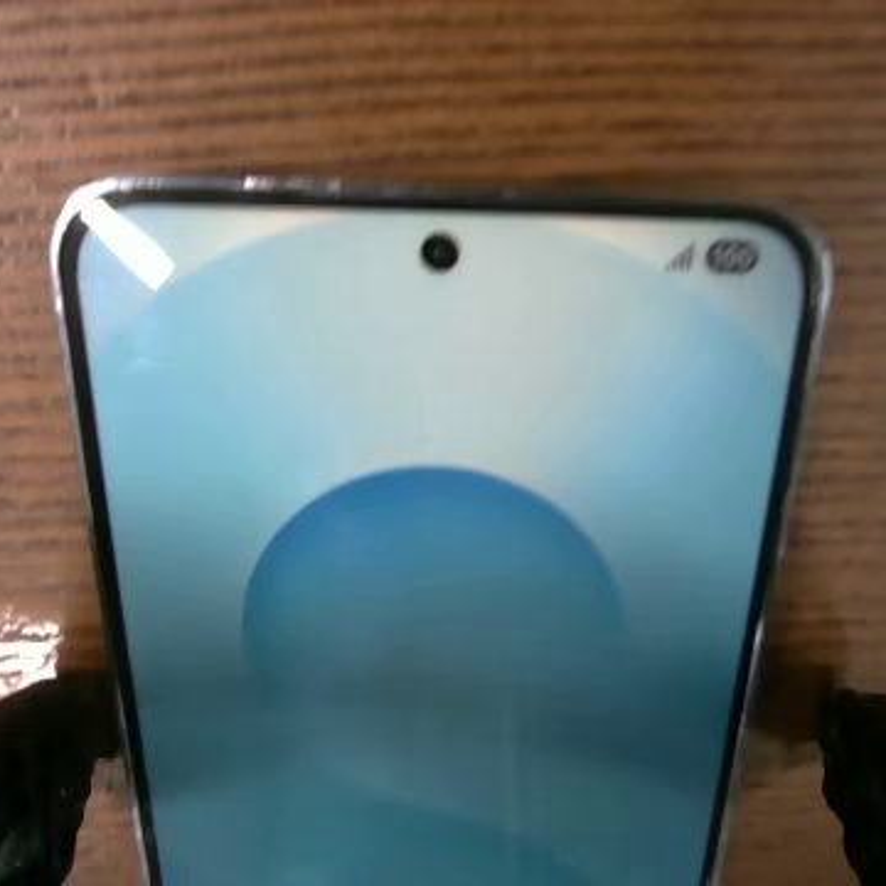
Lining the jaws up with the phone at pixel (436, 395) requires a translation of 0 cm left and 4 cm up.
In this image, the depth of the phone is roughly 8 cm.
